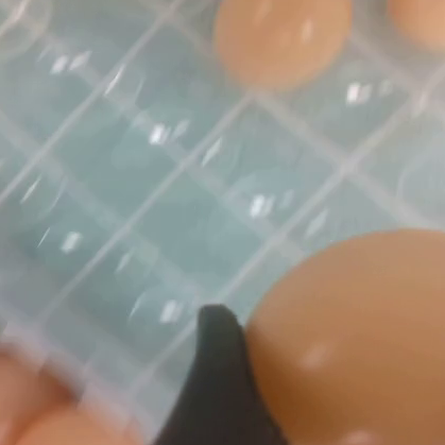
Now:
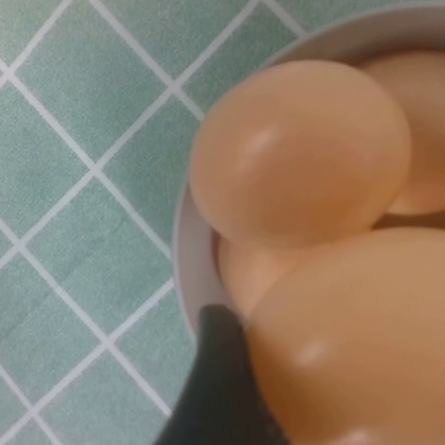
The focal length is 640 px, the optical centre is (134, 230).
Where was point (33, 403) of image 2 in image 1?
out of view
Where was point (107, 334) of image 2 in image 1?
out of view
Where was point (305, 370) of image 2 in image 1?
moved
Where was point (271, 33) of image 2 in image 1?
out of view
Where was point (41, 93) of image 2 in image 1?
out of view
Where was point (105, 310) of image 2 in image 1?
out of view
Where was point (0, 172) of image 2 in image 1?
out of view
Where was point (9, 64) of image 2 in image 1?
out of view
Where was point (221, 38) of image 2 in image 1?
out of view
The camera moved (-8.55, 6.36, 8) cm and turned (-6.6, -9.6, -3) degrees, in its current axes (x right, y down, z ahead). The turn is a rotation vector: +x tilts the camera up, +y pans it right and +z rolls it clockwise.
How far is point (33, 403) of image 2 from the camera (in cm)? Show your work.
Match in image 1: out of view, so can't triangulate
Estimated depth ~ 24.3 cm
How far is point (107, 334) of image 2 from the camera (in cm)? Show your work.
Match in image 1: out of view, so can't triangulate
Estimated depth ~ 23.1 cm
